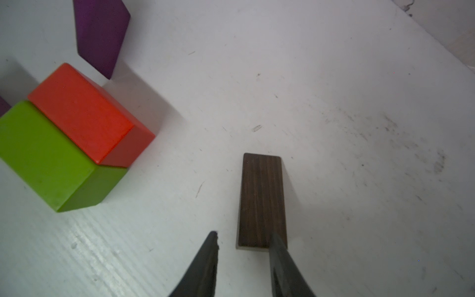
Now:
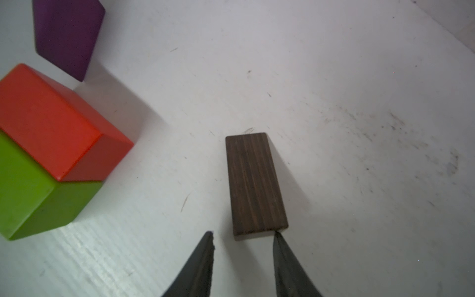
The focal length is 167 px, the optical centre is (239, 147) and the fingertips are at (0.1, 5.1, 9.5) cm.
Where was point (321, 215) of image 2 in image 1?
[320, 204]
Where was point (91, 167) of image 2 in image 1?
[121, 154]
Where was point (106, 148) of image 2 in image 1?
[135, 138]
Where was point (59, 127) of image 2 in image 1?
[97, 118]
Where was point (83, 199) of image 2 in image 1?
[112, 182]
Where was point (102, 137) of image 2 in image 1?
[133, 129]
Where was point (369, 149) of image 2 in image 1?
[365, 148]
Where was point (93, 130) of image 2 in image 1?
[126, 121]
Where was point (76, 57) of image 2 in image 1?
[106, 58]
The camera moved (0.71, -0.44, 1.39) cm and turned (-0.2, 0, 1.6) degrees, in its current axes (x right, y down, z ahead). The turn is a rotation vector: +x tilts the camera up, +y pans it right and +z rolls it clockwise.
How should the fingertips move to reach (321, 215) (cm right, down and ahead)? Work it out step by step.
Same point in image 1: (320, 204)
Lens distortion: small
Corrected for the turn = (320, 204) rotated by (0.2, 0, -1.6) degrees = (321, 201)
Shift in y = 201 - 215 = -14 px
Pixels from centre = 201 - 147 = 54 px
Depth = (focal length * move down - pixels from centre * move ahead) / shift = (167 * (-0.44) - 54 * 1.39) / (-14) = (-73.48 - 75.06) / (-14) = -148.54 / (-14) = 10.6 cm
Right of the camera ≈ 5.2 cm
Down from the camera ≈ 4.0 cm
Offset = (right, down, depth) - fingertips = (5.2, 4.0, 10.6) - (0.1, 5.1, 9.5) = (5.1, -1.1, 1.1) cm
Would the fingertips close on that exact spot? no
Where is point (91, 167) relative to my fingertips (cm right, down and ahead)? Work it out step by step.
Same point in image 1: (121, 154)
Lens distortion: small
Corrected for the turn = (121, 154) rotated by (0.2, 0, -1.6) degrees = (121, 157)
Shift in x = 121 - 91 = 30 px
Pixels from centre = 121 - 239 = -118 px
Depth = (focal length * move right - pixels from centre * move ahead) / shift = (167 * 0.71 - (-118) * 1.39) / 30 = (118.57 - (-164.02)) / 30 = 282.59 / 30 = 9.4 cm
Right of the camera = (x - centre x) * depth / focal length = (91 - 239) * 9.4 / 167 = -8.3 cm
Down from the camera = (y - centre y) * depth / focal length = (167 - 147) * 9.4 / 167 = 1.1 cm
Offset = (right, down, depth) - fingertips = (-8.3, 1.1, 9.4) - (0.1, 5.1, 9.5) = (-8.4, -4.0, -0.1) cm
Would the fingertips close on that exact spot? no
